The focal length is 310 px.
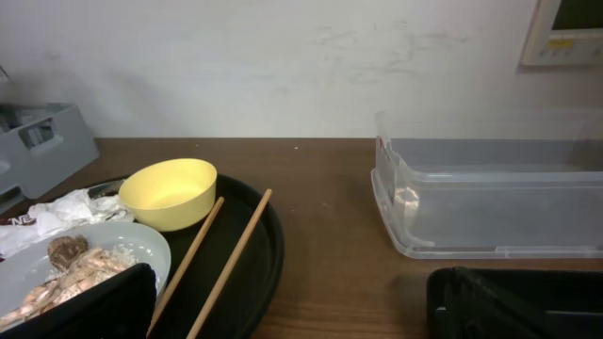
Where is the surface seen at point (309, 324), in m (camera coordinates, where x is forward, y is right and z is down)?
(0.267, 0.009, 0.137)

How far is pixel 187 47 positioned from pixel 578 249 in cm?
64.0

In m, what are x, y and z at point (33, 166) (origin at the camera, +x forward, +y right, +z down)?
(0.456, -0.399, -0.003)

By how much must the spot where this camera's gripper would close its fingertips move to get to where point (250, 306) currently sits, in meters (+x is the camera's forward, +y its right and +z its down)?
(0.187, -0.045, 0.093)

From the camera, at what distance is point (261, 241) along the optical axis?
14.05 inches

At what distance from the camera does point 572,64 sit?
20.21 inches

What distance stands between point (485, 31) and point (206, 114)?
528 millimetres

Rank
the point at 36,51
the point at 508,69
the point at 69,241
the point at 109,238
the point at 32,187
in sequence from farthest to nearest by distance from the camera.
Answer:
the point at 36,51, the point at 508,69, the point at 32,187, the point at 109,238, the point at 69,241

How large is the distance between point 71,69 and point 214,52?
11.94 inches

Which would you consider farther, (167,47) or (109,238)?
(167,47)

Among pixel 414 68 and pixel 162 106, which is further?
pixel 162 106

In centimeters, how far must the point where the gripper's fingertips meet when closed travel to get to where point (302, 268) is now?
24.1

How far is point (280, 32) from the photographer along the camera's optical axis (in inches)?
21.11

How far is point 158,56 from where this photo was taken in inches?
22.70

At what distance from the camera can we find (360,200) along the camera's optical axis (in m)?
0.432

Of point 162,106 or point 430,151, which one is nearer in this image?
point 430,151

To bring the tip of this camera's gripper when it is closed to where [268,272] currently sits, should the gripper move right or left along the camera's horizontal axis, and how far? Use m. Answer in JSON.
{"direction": "left", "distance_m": 0.031}

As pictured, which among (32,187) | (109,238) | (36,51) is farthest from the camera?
(36,51)

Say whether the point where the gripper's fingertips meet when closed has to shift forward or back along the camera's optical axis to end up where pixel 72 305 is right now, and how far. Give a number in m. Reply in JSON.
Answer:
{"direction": "back", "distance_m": 0.029}

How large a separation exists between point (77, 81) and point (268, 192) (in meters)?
0.511

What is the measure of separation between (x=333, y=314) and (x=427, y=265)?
0.118 m

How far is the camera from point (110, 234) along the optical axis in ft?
1.152

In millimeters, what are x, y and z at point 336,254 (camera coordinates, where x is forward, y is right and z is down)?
(341, 42, 96)

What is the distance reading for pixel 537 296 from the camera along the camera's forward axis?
26.1 cm

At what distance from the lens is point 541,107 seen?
1.827 ft

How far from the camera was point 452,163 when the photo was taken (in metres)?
0.487

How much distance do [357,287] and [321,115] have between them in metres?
0.378
